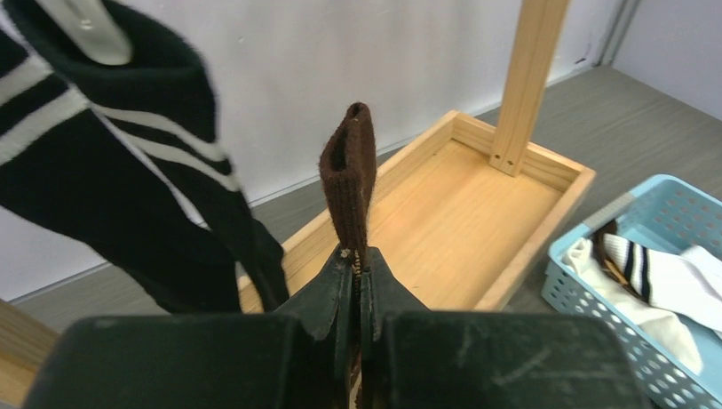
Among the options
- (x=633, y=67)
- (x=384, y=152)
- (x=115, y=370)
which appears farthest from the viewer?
(x=633, y=67)

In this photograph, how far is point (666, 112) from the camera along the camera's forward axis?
66.3 centimetres

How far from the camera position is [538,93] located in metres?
0.476

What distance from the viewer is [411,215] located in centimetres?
54.7

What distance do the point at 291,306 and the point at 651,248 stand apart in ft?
1.799

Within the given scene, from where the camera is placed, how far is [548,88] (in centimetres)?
74.0

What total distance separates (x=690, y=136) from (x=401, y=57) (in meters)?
0.491

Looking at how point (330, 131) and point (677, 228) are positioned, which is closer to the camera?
point (677, 228)

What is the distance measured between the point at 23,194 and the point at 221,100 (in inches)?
13.86

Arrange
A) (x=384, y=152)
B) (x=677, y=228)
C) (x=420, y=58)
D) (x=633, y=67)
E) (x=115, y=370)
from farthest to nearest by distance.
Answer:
1. (x=633, y=67)
2. (x=384, y=152)
3. (x=420, y=58)
4. (x=677, y=228)
5. (x=115, y=370)

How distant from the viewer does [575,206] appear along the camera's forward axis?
0.501 m

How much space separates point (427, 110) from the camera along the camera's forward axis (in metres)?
0.672

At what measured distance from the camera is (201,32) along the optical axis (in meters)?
0.431

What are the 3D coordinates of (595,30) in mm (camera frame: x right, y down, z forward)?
(458, -339, 744)

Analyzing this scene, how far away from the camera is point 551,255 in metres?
0.395

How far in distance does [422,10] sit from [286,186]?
330 mm

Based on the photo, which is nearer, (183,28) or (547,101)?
(183,28)

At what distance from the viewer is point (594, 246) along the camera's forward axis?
42.0 centimetres

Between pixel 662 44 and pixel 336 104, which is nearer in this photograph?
pixel 336 104

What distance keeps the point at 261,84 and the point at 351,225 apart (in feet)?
1.449

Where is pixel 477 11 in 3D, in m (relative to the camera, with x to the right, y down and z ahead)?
(0.178, -0.296, 0.586)

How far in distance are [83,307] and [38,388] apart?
0.588 metres

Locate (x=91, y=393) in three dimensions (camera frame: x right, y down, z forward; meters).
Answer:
(-0.021, 0.015, 0.030)
